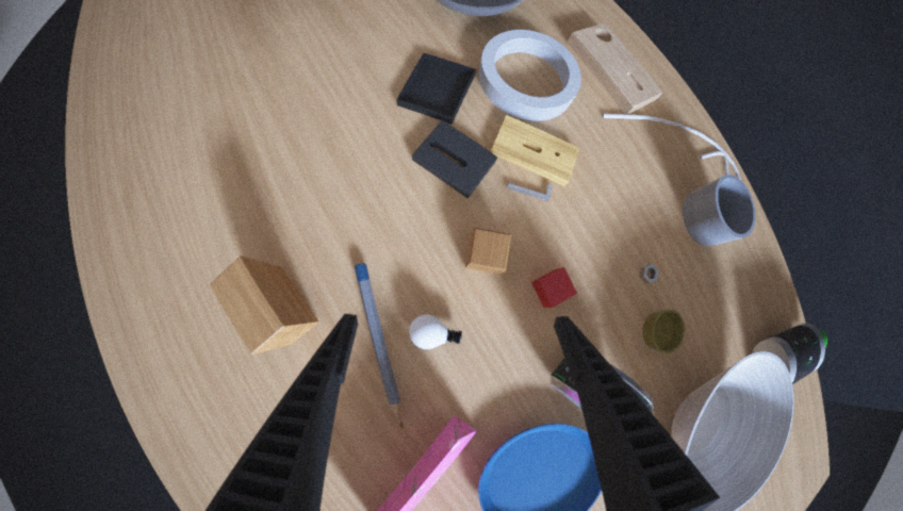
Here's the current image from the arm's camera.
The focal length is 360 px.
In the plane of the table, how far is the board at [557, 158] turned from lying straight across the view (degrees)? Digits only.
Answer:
23
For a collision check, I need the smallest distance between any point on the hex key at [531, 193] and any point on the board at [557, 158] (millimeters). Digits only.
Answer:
6
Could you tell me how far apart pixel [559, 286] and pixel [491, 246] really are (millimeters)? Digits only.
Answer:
65
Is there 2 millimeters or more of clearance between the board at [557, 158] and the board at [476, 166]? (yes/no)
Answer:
yes
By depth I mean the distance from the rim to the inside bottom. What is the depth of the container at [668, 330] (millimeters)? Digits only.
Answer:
14
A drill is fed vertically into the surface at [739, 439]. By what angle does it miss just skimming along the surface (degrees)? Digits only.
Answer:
31
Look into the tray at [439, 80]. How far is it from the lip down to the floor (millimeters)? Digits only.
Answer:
9
